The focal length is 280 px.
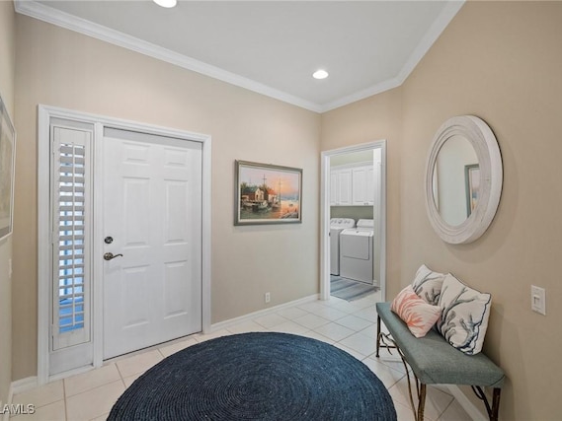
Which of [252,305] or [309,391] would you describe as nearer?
[309,391]

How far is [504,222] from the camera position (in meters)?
1.59

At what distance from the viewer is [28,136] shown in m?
2.08

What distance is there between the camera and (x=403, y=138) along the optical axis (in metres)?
3.13

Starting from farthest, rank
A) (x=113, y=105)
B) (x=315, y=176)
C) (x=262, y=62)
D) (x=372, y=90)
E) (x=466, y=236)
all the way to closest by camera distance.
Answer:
(x=315, y=176) → (x=372, y=90) → (x=262, y=62) → (x=113, y=105) → (x=466, y=236)

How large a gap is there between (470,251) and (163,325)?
272 centimetres

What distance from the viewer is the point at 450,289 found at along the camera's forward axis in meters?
1.90

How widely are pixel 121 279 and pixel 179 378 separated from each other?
989mm

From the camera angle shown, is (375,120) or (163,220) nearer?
(163,220)

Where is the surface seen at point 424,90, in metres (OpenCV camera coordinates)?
(1.31, -1.10, 2.57)

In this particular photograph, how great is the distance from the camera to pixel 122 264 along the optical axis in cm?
254

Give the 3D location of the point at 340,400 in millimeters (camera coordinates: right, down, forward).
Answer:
(413, 1327, 1968)

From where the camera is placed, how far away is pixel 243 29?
2355 millimetres

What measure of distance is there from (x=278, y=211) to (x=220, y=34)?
1999mm

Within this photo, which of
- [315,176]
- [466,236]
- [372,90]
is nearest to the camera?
[466,236]

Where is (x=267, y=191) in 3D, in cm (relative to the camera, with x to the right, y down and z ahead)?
(-17, -23, 351)

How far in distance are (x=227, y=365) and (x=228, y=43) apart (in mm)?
2832

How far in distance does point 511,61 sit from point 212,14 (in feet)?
6.63

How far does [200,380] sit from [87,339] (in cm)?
102

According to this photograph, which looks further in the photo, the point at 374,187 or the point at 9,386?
the point at 374,187

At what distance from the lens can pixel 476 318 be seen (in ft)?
5.39

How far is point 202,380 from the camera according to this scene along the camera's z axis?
86.4 inches

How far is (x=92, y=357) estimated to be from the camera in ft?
7.80
